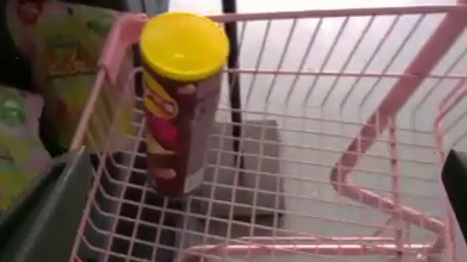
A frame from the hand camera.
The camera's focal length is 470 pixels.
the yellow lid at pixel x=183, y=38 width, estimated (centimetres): 7
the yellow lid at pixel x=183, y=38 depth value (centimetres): 37
